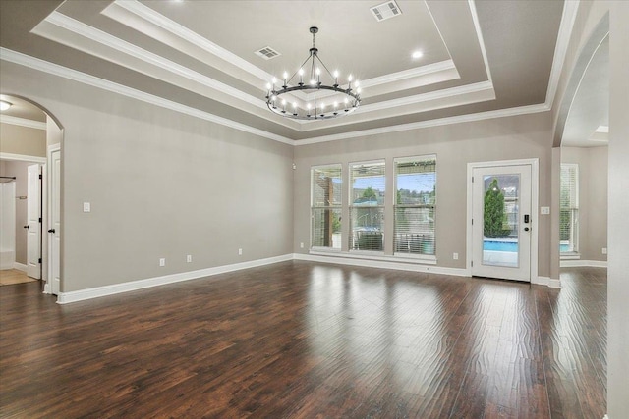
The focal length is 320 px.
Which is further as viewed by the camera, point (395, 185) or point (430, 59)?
point (395, 185)

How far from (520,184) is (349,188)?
3.52m

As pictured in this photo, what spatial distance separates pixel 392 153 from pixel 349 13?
380cm

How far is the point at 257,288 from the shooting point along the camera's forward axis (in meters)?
5.36

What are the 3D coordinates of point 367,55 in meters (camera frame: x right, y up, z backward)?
(0.80, 2.35, -4.92)

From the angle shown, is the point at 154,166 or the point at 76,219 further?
the point at 154,166

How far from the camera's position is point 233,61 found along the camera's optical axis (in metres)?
5.06

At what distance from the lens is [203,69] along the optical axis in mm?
4953

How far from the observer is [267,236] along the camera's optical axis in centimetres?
780

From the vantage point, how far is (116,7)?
3.67 metres

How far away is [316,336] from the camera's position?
10.8 feet

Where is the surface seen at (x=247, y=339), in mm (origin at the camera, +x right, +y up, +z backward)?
(-670, -1291, -3219)

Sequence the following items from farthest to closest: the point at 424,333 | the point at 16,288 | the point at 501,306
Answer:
the point at 16,288, the point at 501,306, the point at 424,333

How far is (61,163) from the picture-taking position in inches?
174

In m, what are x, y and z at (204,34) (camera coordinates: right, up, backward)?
(-1.47, 2.35, -4.34)

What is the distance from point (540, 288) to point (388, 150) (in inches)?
152

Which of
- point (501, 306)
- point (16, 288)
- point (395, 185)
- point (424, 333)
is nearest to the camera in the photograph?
point (424, 333)

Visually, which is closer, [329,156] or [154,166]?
[154,166]

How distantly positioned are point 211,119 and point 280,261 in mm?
3716

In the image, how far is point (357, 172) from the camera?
25.7 ft

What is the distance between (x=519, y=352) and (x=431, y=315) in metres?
1.11

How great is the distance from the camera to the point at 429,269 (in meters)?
6.71

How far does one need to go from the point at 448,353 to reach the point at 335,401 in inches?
50.9
